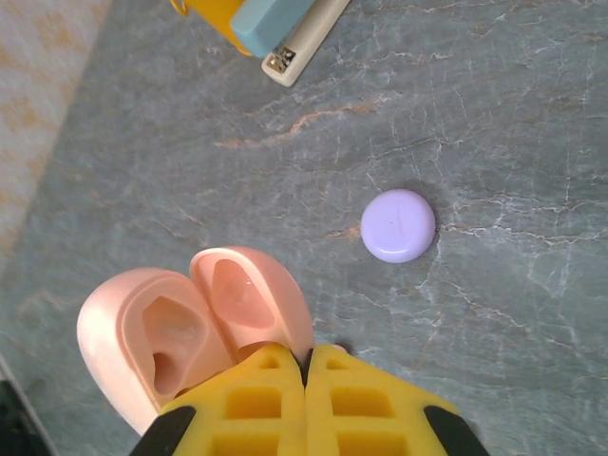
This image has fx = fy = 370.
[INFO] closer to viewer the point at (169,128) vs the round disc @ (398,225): round disc @ (398,225)
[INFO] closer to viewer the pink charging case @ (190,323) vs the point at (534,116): pink charging case @ (190,323)
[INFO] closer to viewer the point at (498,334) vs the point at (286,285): point at (286,285)
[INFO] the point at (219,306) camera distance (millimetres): 87
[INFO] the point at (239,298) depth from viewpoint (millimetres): 86
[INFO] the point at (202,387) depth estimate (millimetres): 69
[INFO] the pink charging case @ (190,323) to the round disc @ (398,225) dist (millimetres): 178
